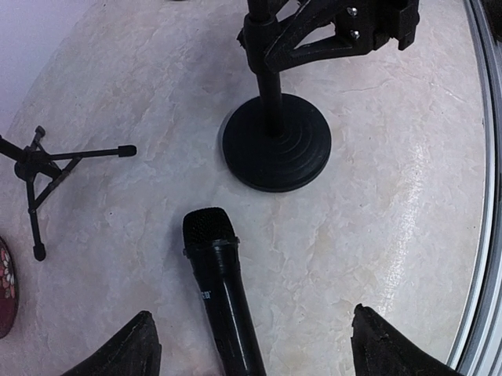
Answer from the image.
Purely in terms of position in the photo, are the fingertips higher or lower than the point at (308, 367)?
In the photo, the fingertips appear higher than the point at (308, 367).
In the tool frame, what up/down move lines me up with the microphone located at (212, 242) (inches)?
For the arm to point straight at the microphone located at (212, 242), its up/down shift in gripper coordinates is 1.9 inches down.
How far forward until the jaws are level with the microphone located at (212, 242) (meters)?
That'd be 0.115 meters.
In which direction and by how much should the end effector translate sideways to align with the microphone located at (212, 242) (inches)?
Roughly 1.3 inches to the left for the microphone located at (212, 242).
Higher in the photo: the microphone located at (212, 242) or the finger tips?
In the photo, the microphone located at (212, 242) appears higher than the finger tips.
